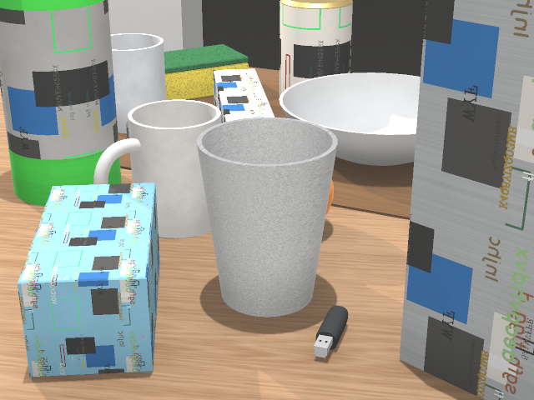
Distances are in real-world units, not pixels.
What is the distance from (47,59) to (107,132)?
7.8 centimetres

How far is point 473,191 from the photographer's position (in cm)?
42.8

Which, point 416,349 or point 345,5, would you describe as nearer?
point 416,349

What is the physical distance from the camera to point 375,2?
4470mm

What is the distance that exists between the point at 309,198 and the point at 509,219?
12.7 cm

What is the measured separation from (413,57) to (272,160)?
3.023m

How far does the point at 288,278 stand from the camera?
0.529m

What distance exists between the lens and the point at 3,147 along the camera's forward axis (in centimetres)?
81.1

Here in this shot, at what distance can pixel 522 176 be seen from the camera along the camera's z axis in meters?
0.407

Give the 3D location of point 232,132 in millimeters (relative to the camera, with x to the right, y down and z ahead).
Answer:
(-22, -43, 555)

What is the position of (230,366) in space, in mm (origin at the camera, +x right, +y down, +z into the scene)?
(-21, 94, 493)

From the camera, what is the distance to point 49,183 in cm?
68.2

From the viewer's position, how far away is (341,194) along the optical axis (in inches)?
27.80

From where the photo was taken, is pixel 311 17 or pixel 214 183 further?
pixel 311 17

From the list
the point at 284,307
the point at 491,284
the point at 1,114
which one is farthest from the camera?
the point at 1,114

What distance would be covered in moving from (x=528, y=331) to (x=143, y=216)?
23.4 centimetres

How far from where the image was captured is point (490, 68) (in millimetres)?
402
